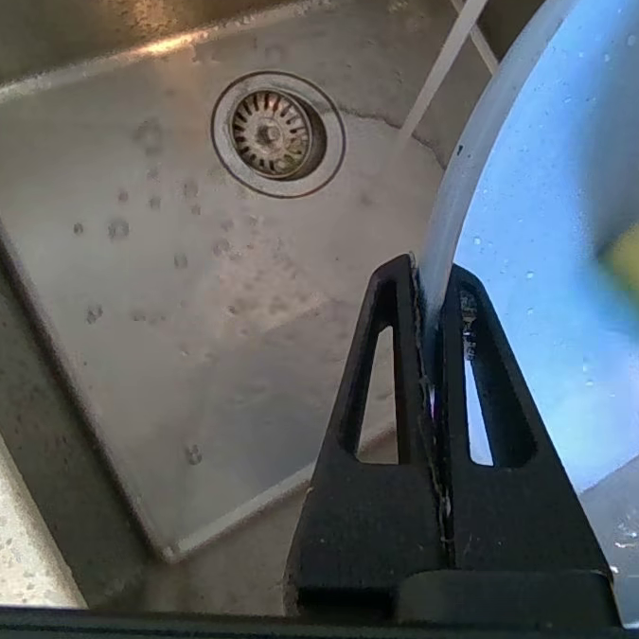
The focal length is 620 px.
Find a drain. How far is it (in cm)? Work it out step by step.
Location: (277, 129)
Endpoints: (212, 134), (344, 134)
Apparent span = 344 - 212 = 132 px
True span ≈ 11.4 cm
Distance from the camera = focal length × true span / apparent span = 620 × 11.4 / 132 = 53.5 cm
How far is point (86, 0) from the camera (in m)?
0.42
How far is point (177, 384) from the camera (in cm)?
46.8
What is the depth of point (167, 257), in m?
0.47
